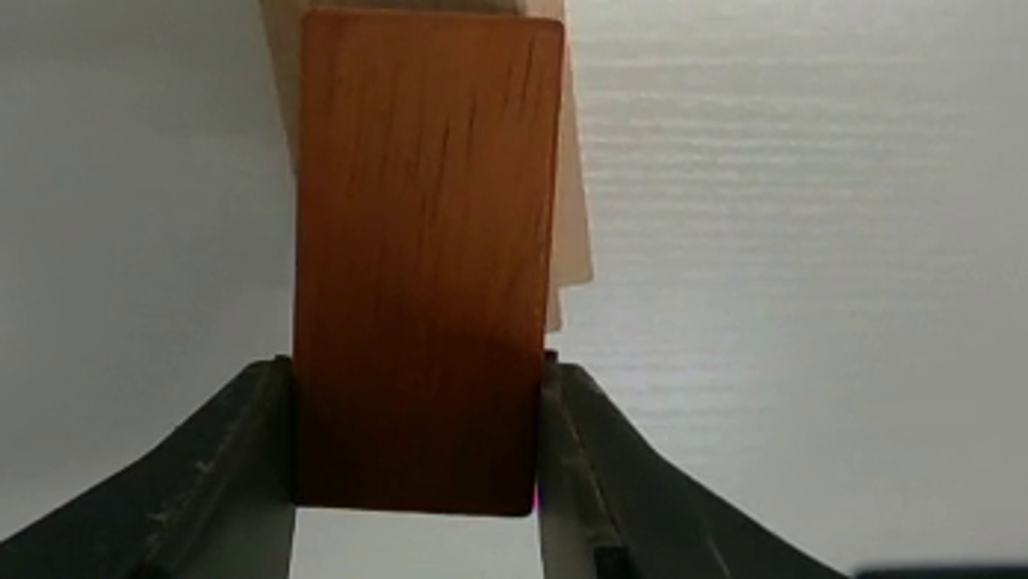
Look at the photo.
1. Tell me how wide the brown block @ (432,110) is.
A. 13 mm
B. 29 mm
B
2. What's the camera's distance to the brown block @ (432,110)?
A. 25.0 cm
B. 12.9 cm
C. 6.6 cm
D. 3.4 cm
B
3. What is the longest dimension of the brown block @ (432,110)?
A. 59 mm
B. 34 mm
A
